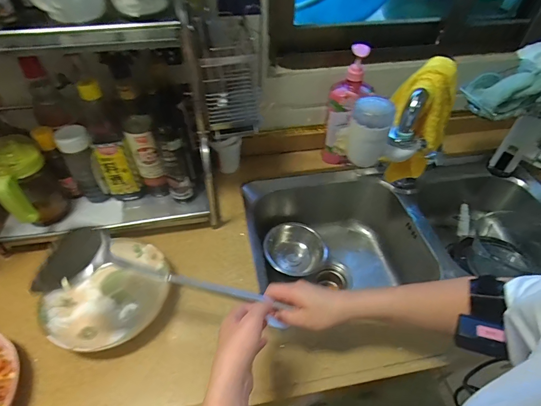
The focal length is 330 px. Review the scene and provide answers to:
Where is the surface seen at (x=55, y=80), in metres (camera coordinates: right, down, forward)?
(-0.420, -0.239, 0.648)

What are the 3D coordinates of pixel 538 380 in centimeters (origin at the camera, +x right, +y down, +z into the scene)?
(17.1, 11.3, 21.2)

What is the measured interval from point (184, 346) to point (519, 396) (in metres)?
0.441

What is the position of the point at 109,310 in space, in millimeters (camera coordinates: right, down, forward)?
(-270, 179, 556)

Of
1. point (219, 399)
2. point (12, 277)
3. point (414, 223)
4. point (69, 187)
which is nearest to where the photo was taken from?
point (219, 399)

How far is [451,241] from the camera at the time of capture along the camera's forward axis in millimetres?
936

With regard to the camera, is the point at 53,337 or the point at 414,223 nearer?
the point at 53,337

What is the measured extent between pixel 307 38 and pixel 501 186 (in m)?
0.628

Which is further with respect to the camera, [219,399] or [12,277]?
[12,277]

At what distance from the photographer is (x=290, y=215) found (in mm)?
932

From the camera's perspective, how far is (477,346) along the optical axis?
33.8 cm

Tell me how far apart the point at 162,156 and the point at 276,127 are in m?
0.325

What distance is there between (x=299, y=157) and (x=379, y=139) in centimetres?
37.1

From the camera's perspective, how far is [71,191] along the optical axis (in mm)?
687

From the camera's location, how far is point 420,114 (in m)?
0.553

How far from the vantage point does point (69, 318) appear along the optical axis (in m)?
0.534

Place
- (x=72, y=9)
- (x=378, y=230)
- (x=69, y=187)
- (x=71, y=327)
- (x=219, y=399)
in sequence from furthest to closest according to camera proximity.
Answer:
(x=378, y=230) → (x=69, y=187) → (x=71, y=327) → (x=72, y=9) → (x=219, y=399)

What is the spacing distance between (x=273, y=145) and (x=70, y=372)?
0.605 meters

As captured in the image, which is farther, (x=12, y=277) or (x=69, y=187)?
(x=69, y=187)

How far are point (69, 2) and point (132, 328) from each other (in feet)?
1.592

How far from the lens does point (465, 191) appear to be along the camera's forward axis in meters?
0.901

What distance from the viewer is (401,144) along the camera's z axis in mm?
527

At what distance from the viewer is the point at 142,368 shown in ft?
1.648
